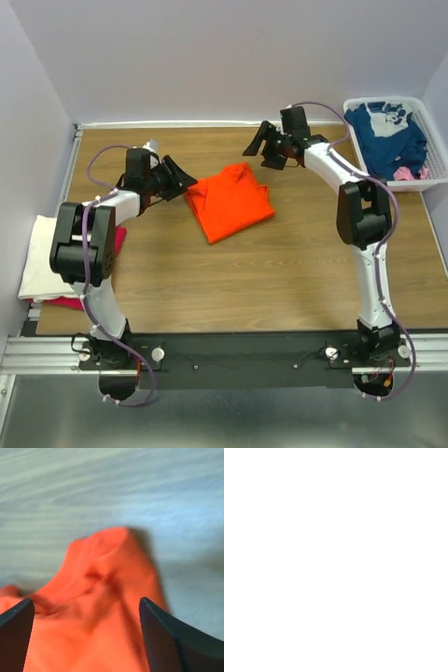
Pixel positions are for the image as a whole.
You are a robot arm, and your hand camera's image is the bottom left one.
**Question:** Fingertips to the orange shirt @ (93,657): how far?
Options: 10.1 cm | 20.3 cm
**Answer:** 10.1 cm

